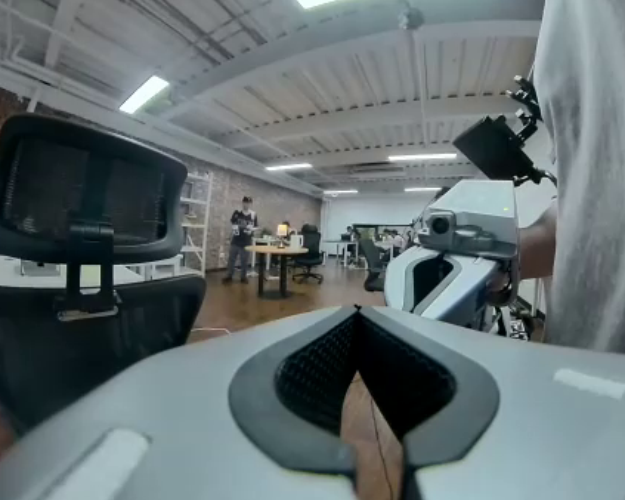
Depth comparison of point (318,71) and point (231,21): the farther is point (318,71).
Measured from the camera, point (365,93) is 248 cm away.
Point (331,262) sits 554 cm from the camera.
